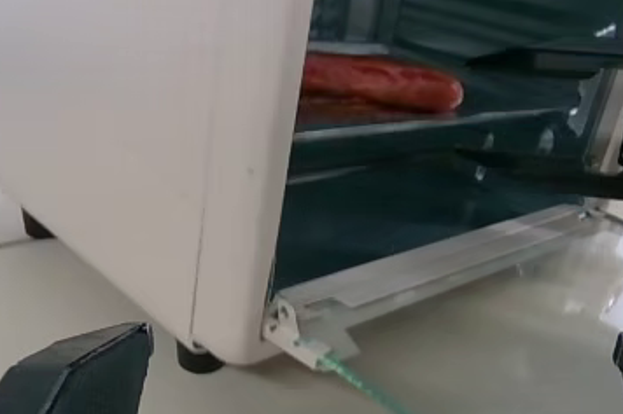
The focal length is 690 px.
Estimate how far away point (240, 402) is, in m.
0.258
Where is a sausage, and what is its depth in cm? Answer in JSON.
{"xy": [391, 82], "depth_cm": 32.8}
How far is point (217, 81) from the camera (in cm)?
20.0
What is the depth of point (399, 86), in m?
0.328
